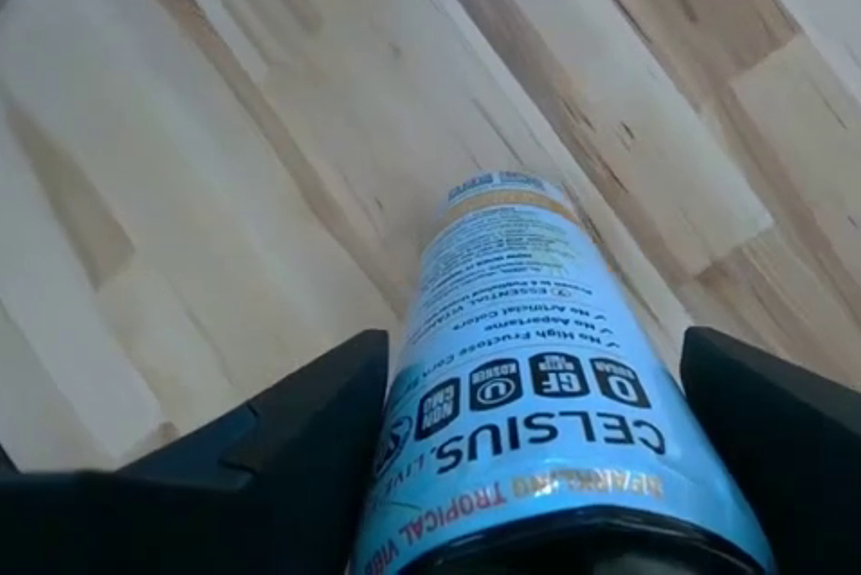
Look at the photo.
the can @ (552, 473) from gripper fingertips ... 43 mm
